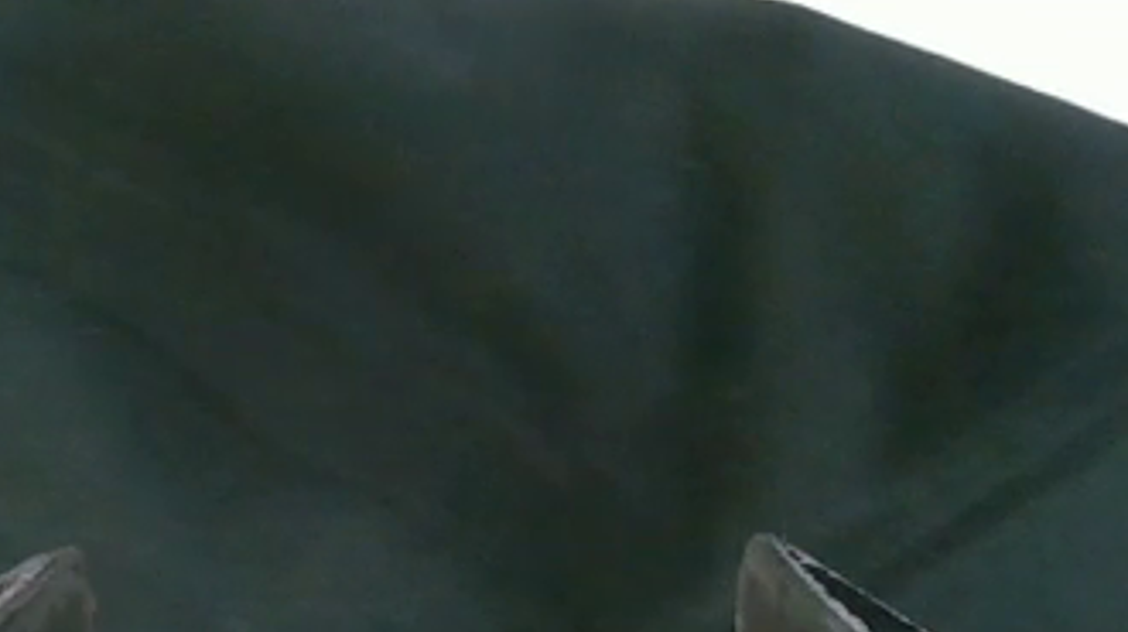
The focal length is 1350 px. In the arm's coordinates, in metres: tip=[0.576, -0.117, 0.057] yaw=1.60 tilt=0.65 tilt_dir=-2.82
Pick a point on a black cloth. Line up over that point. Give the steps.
Black cloth: pixel (408, 312)
Spot straight below the gripper: (458, 495)
Gap right in the image ≈ -0.005 m
Gap up in the image ≈ 0.025 m
Image right, in the arm's axes = (cos(yaw), sin(yaw)) = (cos(1.60), sin(1.60)) = (-0.029, 1.000)
Image up, in the arm's axes = (-sin(yaw), cos(yaw)) = (-1.000, -0.029)
Move = gap right × image right + gap up × image up = -0.005 × (-0.029, 1.000) + 0.025 × (-1.000, -0.029) = (-0.025, -0.006) m
Goal = tip + move = (0.576, -0.117) + (-0.025, -0.006) = (0.551, -0.123) m
Distance to move = √((-0.025)² + (-0.006)²) = 0.026 m
Lined up before moving (within 0.02 m)? 0.026 ≥ 0.02, so no
